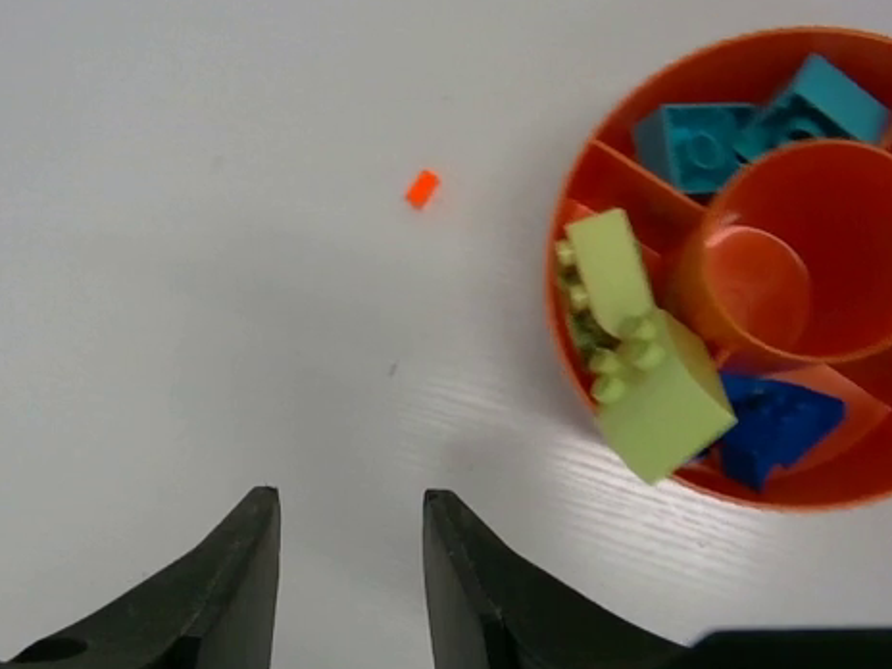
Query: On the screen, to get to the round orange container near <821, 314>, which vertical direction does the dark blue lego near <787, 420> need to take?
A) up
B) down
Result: A
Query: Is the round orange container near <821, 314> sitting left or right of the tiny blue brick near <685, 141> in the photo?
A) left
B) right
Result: B
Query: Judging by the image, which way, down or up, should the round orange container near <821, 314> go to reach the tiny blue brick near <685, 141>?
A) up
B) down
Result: A
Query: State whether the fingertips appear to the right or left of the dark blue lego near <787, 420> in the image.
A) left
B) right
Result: A
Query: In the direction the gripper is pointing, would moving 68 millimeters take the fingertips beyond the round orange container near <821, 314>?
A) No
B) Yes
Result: A
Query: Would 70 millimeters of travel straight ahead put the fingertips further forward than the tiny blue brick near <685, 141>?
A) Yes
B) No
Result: B
